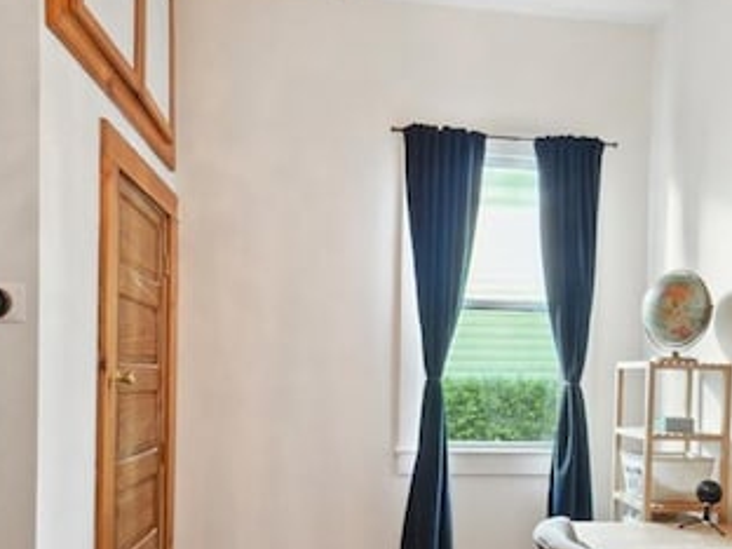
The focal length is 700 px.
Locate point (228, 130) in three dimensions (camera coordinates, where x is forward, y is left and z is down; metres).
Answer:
(3.52, 0.62, -0.66)

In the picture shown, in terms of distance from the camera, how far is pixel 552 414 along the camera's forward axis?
11.3ft

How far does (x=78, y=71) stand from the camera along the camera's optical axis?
2356 millimetres

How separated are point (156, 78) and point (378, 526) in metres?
2.23

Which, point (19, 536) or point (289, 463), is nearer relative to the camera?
point (19, 536)

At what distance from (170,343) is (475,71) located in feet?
6.50

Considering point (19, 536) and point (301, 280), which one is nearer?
point (19, 536)

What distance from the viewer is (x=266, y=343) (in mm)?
3417

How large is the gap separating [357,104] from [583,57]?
3.89 ft

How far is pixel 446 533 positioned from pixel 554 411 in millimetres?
821

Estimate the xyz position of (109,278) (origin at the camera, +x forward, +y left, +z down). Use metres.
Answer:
(2.49, 0.84, 0.03)

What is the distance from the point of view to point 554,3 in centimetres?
352

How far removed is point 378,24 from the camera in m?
3.61

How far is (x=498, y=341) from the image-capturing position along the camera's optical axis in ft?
11.5

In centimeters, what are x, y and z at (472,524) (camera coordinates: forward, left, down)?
(333, -54, 125)

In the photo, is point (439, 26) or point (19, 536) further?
point (439, 26)

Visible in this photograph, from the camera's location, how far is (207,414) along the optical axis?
3374 mm

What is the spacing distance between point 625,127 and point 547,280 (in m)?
0.92

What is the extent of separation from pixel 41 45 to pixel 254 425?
1.87m

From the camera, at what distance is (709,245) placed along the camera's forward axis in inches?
113

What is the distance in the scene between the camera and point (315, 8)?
3599 millimetres
